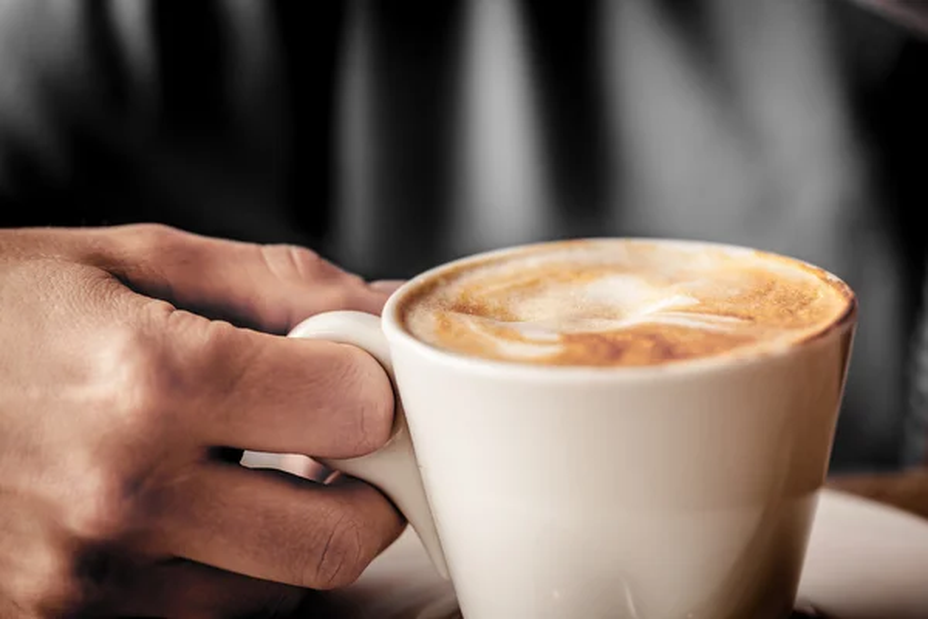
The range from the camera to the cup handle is 11.1 in.
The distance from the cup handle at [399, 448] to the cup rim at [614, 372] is 2.4 in.
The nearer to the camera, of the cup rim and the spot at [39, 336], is the cup rim.
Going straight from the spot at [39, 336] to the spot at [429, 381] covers 3.2 in.
